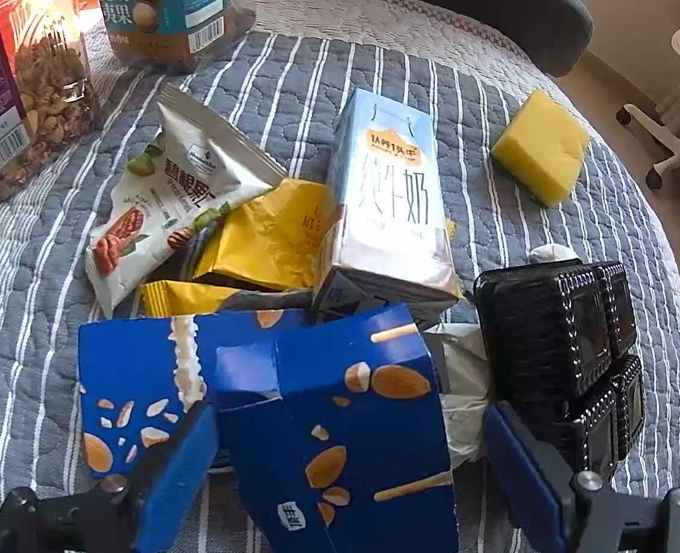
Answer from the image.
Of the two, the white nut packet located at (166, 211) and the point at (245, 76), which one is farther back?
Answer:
The more distant is the point at (245, 76).
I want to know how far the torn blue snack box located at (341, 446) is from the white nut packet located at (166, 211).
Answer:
Roughly 12.5 centimetres in a straight line.
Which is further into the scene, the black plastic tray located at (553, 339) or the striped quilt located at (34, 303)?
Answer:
The striped quilt is deeper.
